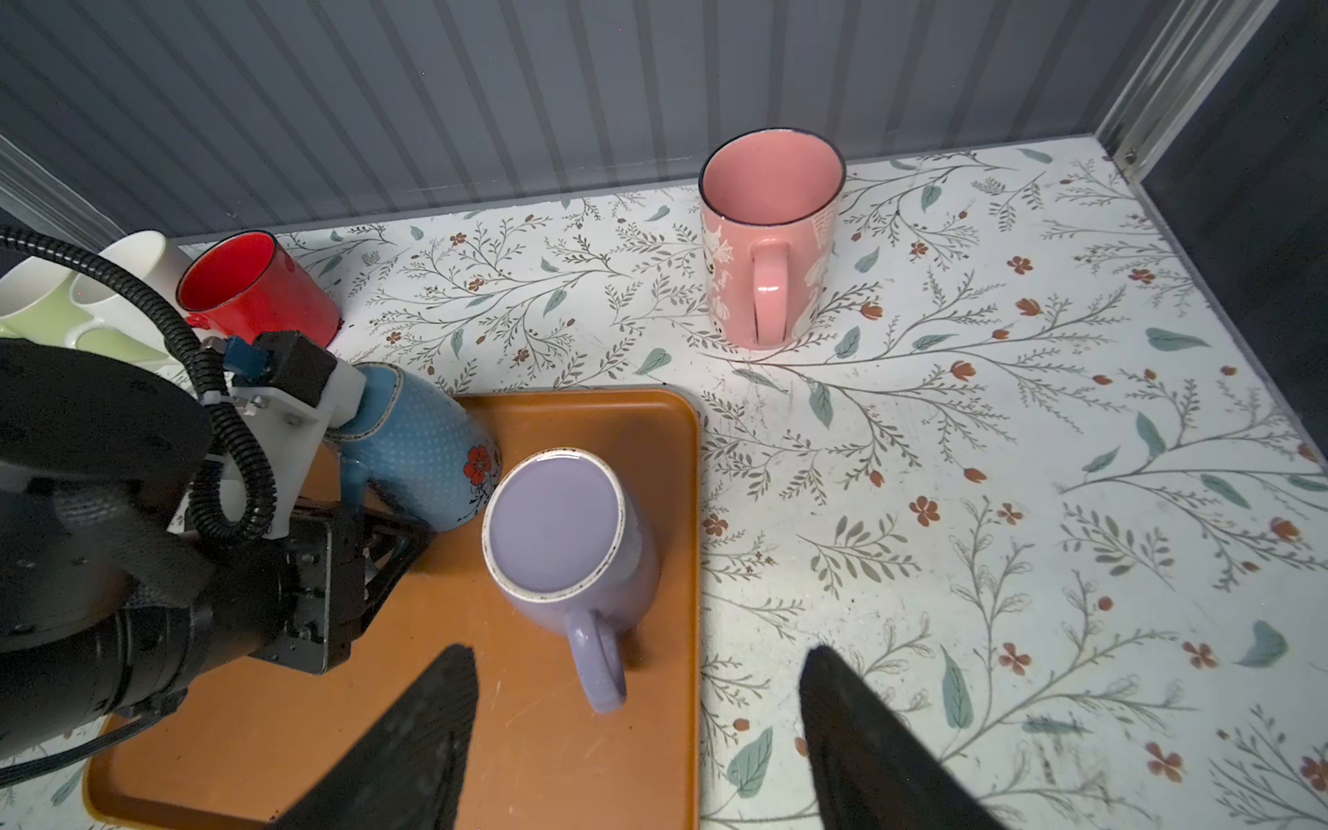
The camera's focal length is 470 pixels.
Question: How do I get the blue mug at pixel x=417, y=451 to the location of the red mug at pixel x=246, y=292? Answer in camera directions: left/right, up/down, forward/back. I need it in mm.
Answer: left by 191 millimeters, up by 110 millimeters, forward by 109 millimeters

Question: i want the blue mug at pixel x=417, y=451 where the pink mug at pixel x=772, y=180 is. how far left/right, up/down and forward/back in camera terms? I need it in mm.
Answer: right by 220 millimeters, up by 172 millimeters, forward by 56 millimeters

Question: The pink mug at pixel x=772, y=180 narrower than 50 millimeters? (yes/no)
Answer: no

